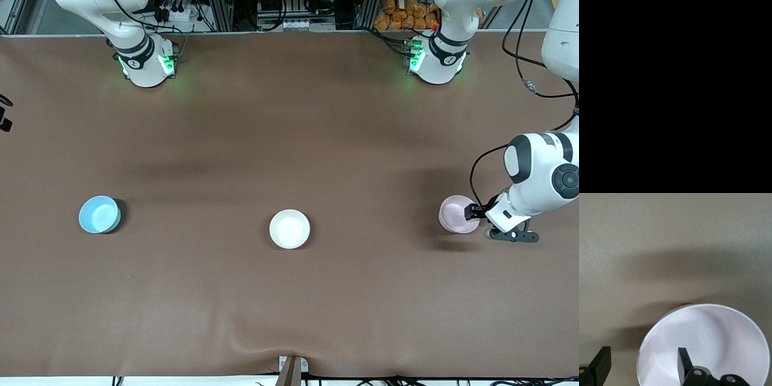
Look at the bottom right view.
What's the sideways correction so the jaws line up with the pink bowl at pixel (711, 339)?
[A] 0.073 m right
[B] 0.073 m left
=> A
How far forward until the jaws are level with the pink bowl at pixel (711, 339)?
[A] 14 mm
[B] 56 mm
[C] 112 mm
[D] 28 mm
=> D
